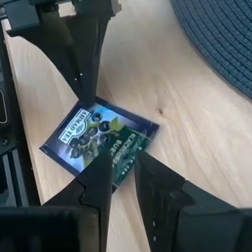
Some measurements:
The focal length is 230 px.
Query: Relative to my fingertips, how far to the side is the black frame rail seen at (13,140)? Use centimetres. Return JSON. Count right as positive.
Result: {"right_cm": -9.6}
